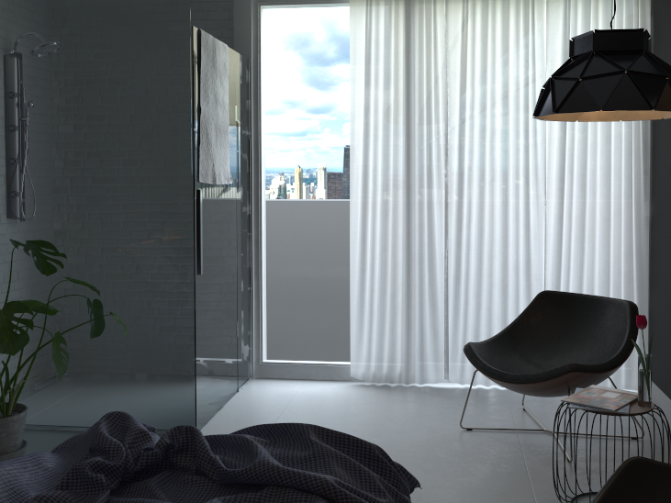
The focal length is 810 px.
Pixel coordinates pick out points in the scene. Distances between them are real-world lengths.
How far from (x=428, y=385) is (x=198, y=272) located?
70.5 inches

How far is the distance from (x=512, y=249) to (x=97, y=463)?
11.4ft

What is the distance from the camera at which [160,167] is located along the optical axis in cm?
415

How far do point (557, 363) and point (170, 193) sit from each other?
223 centimetres

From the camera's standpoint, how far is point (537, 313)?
4.56 m

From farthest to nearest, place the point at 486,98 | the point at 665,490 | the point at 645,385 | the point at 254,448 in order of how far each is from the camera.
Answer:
the point at 486,98
the point at 645,385
the point at 665,490
the point at 254,448

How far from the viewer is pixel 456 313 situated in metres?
5.10

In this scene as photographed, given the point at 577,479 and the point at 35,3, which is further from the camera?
the point at 35,3

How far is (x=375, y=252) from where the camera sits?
5.19m

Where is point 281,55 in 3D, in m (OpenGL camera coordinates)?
(-0.36, 1.29, -5.27)

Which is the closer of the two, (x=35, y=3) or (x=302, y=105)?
(x=35, y=3)

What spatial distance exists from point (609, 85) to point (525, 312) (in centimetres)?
193

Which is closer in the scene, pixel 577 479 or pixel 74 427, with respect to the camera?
pixel 577 479

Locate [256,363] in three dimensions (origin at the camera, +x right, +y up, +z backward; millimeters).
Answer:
(-522, -742, -5421)

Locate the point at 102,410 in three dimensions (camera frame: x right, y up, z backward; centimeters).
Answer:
(-122, -83, -431)

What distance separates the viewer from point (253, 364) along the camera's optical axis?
17.7 ft

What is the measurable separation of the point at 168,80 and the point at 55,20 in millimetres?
678

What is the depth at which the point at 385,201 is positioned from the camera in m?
5.09

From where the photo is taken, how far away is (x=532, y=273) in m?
5.07

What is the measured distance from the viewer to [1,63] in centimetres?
422

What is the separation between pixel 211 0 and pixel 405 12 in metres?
1.31

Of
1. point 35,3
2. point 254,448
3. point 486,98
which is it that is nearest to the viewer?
point 254,448

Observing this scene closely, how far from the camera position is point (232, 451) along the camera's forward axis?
225 centimetres
